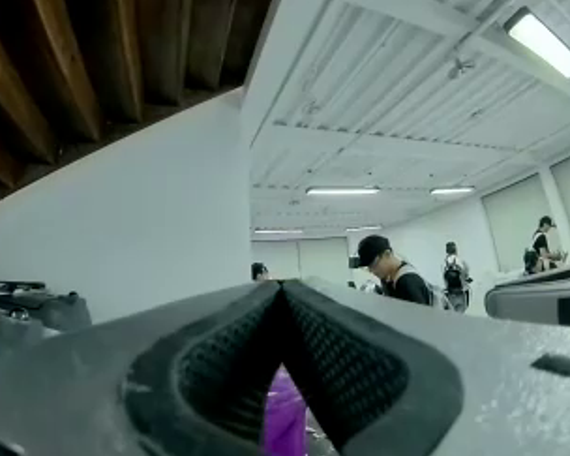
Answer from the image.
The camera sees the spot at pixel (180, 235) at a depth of 1.65 m.
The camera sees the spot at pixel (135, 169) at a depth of 1.55 m.
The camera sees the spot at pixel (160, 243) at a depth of 1.60 m.
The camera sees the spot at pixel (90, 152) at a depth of 1.43 m.
